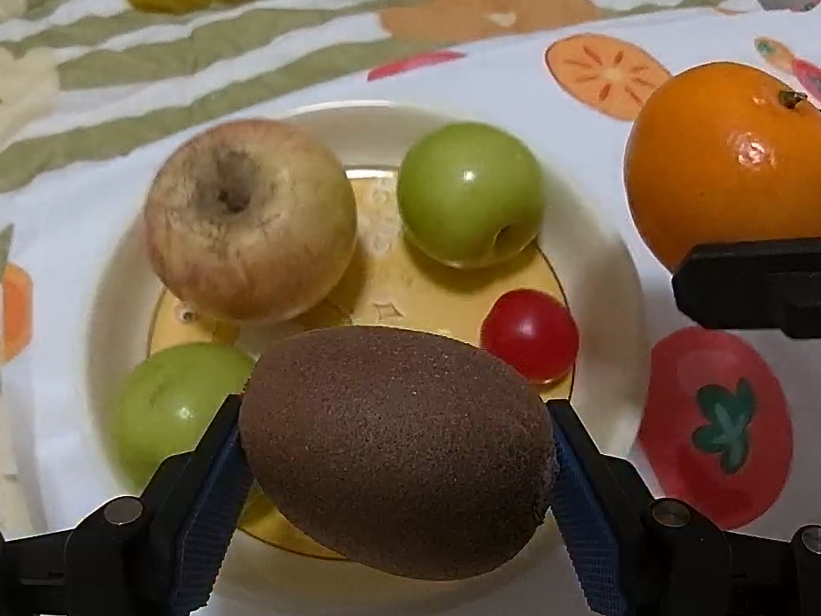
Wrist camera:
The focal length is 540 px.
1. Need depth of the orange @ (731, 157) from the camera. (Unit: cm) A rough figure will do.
Approx. 9 centimeters
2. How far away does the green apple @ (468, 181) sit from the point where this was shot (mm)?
Approx. 175 millimeters
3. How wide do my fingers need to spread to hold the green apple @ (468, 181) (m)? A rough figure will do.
Approx. 0.05 meters
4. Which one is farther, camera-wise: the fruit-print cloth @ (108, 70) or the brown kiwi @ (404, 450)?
The fruit-print cloth
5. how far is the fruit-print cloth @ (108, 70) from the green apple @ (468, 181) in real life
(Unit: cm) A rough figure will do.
Approx. 59 centimeters
